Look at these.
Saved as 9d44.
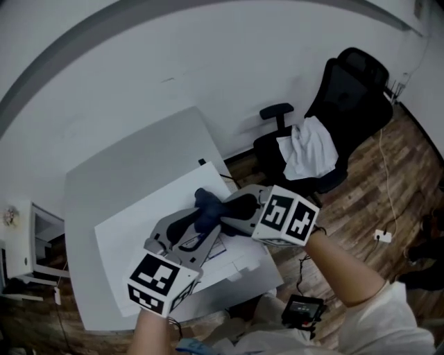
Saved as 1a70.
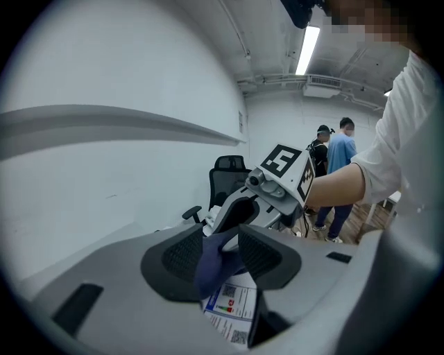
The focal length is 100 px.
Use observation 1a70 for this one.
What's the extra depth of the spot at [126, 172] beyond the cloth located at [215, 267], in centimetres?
45.8
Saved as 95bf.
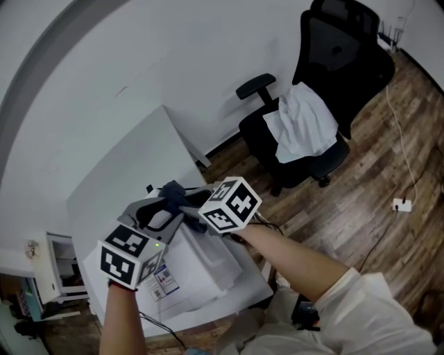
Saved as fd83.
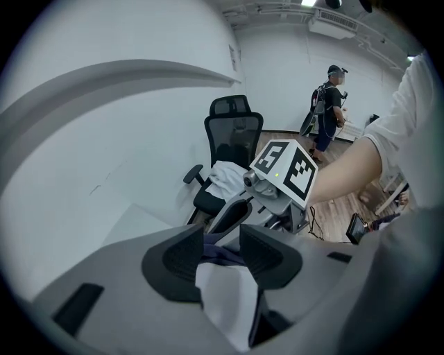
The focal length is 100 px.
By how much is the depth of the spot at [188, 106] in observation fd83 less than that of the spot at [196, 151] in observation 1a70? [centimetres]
32.9
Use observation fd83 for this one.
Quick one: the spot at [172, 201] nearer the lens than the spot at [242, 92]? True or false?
True
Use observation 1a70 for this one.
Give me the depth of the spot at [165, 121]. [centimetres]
74.5
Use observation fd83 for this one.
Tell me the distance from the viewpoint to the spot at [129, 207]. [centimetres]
52.2
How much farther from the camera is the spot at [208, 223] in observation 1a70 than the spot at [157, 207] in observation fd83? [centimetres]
27.1
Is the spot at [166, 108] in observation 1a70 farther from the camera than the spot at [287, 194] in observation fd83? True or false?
True
